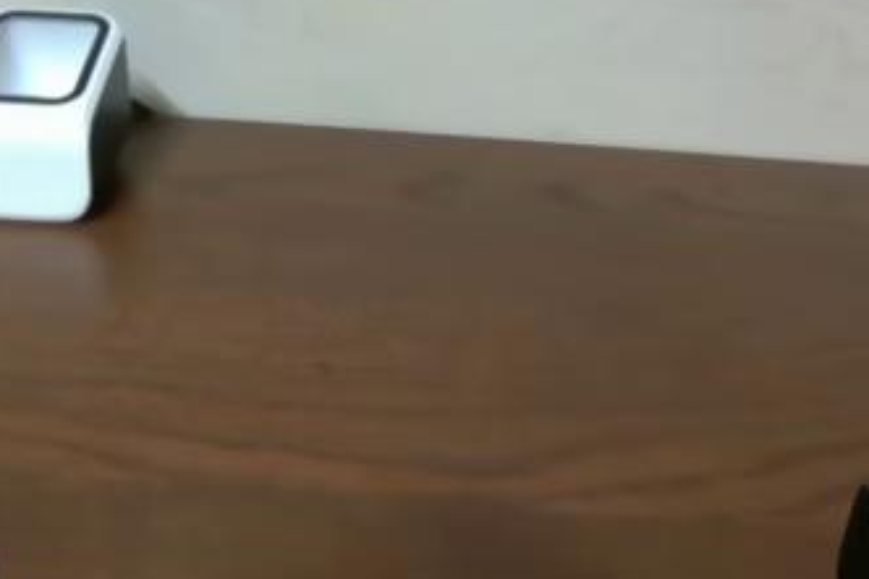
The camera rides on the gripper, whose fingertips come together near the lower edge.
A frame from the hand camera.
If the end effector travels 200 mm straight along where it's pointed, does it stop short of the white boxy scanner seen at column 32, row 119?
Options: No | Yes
Yes
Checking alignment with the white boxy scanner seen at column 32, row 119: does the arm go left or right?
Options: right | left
left
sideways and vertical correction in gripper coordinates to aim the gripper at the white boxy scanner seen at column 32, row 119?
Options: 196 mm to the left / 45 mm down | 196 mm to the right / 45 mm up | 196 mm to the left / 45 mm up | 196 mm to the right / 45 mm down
196 mm to the left / 45 mm down
